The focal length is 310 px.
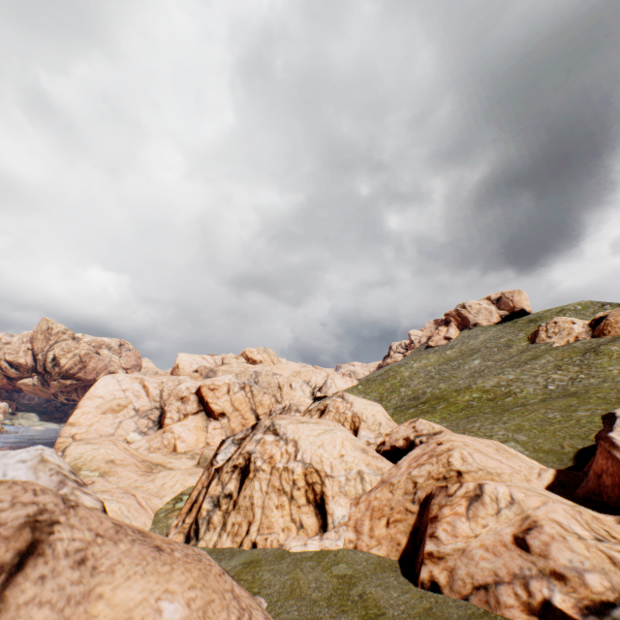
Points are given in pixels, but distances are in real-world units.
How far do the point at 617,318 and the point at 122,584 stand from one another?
78.9 m

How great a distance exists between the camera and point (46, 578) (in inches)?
208

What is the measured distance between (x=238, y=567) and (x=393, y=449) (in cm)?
1200

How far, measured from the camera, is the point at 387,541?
11492 mm

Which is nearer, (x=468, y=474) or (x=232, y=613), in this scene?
(x=232, y=613)

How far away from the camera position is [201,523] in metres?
16.7

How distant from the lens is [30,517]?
18.9 ft

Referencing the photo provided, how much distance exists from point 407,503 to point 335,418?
1944cm

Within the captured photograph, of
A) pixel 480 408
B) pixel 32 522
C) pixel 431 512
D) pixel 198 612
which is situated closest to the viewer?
pixel 32 522

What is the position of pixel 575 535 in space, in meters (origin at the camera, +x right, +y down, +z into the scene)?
(6.33, 5.36, 7.38)

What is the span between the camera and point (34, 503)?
6.10 meters

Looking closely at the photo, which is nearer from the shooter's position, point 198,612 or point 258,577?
point 198,612

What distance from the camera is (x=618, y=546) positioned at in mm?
7031

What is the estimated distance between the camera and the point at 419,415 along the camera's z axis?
4441 centimetres

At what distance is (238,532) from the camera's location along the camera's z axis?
15.3 m

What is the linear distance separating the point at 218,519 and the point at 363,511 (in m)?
8.32

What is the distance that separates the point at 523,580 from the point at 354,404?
83.3 ft

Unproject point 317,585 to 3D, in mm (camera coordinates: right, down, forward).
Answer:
(235, 8905, 10016)

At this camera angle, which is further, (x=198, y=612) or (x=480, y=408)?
(x=480, y=408)

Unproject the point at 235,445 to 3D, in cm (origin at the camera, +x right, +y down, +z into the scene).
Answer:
(-539, 983, 2255)

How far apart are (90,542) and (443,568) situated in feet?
29.3

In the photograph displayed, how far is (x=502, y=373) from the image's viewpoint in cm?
5512

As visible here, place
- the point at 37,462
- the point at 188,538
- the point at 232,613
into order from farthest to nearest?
the point at 188,538, the point at 37,462, the point at 232,613
